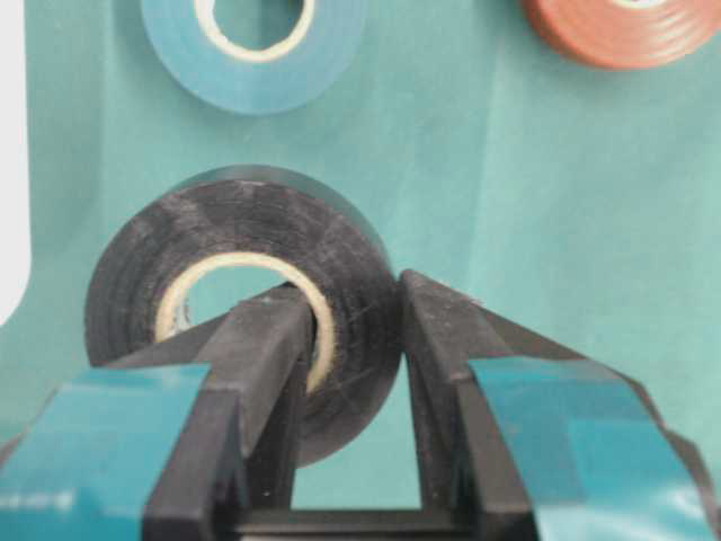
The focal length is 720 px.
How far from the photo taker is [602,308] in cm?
27.9

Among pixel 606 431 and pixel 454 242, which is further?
pixel 454 242

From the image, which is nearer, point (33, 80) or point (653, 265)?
point (33, 80)

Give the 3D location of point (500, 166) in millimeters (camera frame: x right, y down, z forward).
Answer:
(52, -36, 264)

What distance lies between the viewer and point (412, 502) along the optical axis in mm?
291

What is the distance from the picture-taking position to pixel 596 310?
27.9 centimetres

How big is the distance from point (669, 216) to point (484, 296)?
0.250 feet

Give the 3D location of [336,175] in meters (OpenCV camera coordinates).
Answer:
(-0.008, -0.033, 0.262)

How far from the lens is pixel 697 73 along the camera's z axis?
0.263m

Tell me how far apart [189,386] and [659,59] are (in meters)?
0.214

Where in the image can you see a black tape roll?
[242, 295]

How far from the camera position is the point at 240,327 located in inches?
4.51

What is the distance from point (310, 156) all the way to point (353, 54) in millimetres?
41

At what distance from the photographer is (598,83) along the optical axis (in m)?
0.261

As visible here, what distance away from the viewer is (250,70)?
0.769 ft

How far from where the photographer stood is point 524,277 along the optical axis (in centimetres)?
27.4

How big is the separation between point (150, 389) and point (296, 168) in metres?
0.183

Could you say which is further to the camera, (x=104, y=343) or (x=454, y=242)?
(x=454, y=242)
